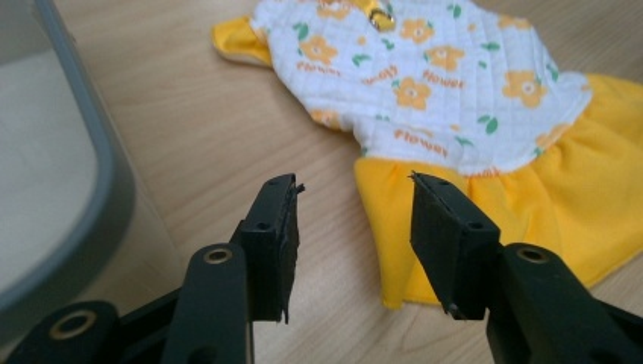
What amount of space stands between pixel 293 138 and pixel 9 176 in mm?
174

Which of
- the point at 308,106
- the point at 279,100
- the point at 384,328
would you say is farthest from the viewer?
the point at 279,100

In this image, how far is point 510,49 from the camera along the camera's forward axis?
23.8 centimetres

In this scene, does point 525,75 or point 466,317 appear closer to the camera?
point 466,317

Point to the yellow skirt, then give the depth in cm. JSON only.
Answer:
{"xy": [531, 205], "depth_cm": 18.6}

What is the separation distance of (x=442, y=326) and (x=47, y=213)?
0.22 meters

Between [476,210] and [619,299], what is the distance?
0.15 m

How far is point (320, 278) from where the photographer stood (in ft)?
0.55

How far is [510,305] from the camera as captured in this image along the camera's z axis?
0.211 ft

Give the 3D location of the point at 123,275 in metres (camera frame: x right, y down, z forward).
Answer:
(-0.071, 0.033, 0.116)

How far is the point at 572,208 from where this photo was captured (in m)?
0.19

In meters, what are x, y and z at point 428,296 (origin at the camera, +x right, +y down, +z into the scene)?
(0.052, 0.056, 0.161)

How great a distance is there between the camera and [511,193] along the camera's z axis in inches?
7.54

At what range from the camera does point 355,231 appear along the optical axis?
0.18 metres

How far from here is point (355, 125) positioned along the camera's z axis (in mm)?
197

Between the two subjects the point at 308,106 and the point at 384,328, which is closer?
the point at 384,328

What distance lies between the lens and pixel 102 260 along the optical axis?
0.09m

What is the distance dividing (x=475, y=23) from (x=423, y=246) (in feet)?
0.77
